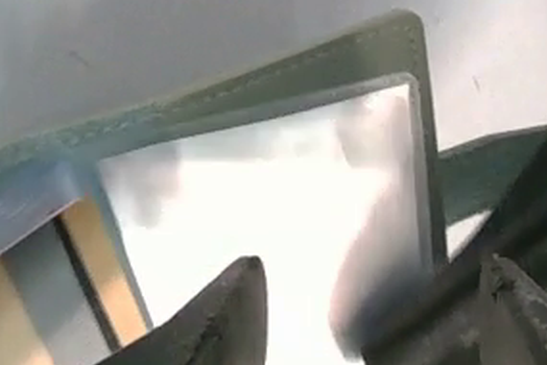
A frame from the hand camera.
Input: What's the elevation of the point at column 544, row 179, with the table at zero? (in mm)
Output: 66 mm
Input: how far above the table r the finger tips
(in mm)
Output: 51 mm
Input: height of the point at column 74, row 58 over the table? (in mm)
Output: 0 mm
